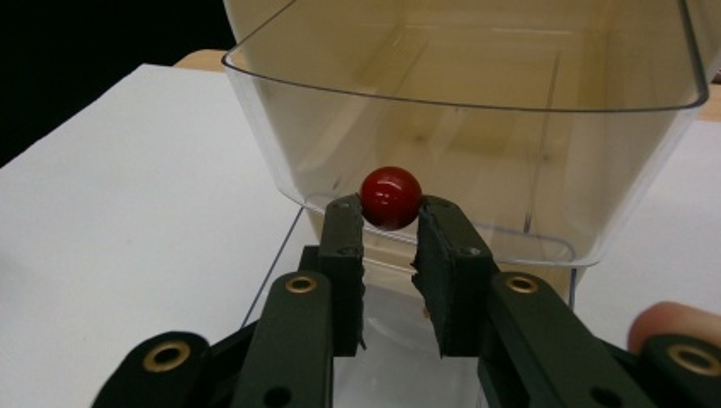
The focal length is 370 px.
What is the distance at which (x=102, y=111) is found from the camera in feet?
1.496

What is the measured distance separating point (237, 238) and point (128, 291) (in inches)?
3.32

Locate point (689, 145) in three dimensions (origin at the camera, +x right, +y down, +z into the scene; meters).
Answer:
(0.244, -0.043, 0.272)

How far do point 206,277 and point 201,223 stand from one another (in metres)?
0.056

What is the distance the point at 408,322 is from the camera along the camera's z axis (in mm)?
218

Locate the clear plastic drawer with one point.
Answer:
(476, 128)

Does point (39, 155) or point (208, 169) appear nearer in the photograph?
point (208, 169)

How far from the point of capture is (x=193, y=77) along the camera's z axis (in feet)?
1.577

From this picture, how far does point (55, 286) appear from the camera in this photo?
0.922 ft

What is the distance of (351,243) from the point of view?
0.262 ft

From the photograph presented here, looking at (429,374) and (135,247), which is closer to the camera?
(429,374)

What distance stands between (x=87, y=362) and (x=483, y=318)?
0.874ft

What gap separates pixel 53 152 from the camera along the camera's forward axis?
0.411 m

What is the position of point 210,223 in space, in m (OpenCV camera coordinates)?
(-0.121, 0.016, 0.299)

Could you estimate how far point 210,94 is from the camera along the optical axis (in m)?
0.442

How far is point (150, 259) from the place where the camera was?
0.930 feet

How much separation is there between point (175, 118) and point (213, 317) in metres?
0.271

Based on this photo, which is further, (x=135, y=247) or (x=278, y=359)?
(x=135, y=247)
